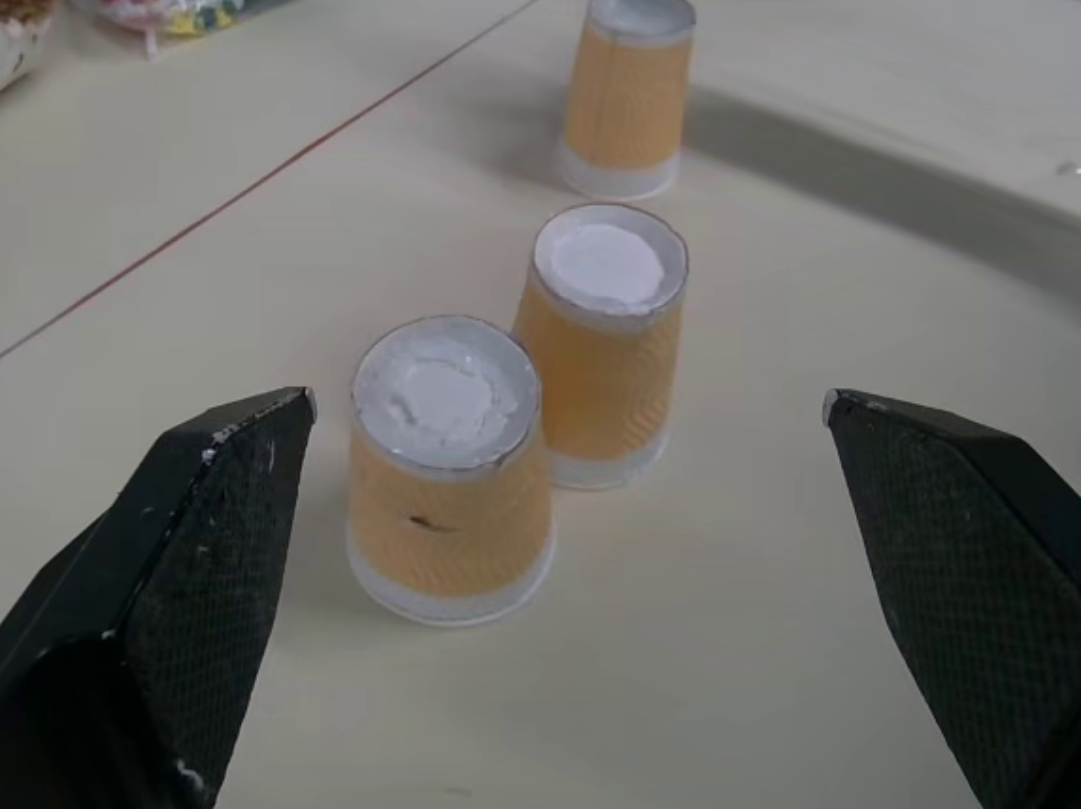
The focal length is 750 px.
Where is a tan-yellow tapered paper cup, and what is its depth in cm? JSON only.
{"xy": [600, 310], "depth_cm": 23.0}
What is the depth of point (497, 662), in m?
0.24
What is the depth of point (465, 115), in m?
0.42
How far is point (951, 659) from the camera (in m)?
0.07
